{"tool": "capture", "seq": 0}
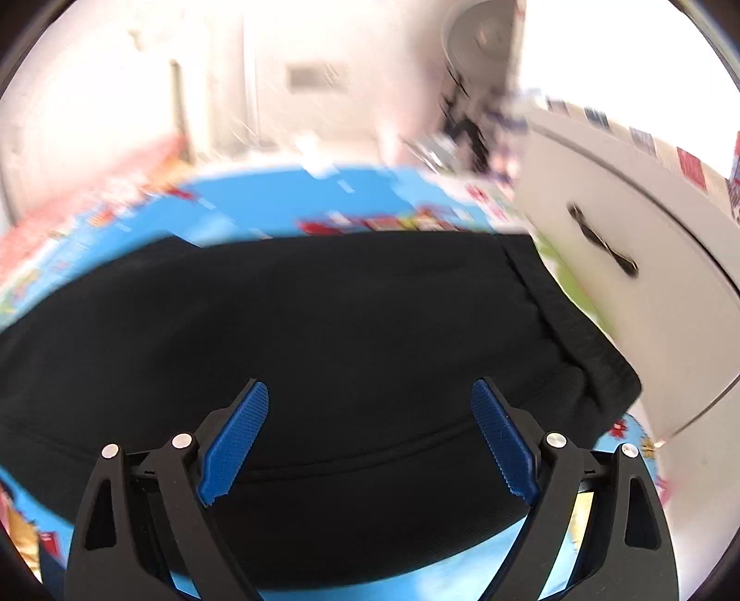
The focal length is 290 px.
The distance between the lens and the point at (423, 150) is 0.529 m.
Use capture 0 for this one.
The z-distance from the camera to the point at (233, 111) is 0.656 m.
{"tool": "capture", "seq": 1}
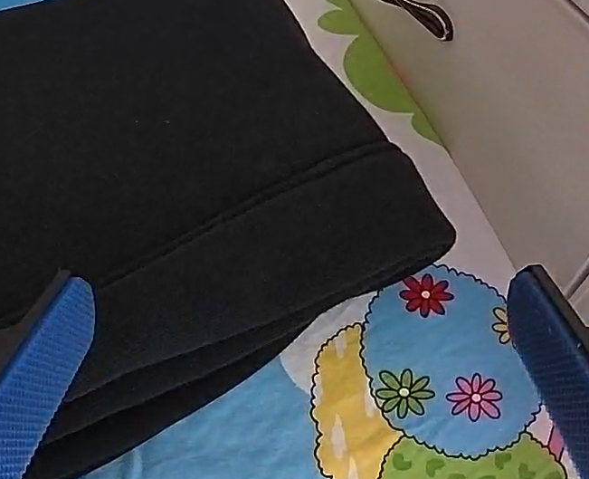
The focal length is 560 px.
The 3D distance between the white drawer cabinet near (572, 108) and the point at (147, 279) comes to 0.178 m.
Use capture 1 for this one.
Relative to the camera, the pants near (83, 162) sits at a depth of 0.221 m.
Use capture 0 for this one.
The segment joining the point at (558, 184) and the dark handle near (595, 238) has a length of 0.104 m.
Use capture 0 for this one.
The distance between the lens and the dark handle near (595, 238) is 0.209 m.
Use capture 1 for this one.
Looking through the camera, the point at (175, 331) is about 0.183 m away.
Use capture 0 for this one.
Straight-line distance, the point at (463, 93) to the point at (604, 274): 0.631 m.
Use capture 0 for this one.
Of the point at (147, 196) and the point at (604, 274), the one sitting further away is the point at (147, 196).
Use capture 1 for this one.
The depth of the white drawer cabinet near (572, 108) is 0.206 m.
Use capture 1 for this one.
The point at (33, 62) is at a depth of 0.252 m.
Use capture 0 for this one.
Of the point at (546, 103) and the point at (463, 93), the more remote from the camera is the point at (463, 93).
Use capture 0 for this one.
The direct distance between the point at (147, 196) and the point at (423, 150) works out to 0.591 m.
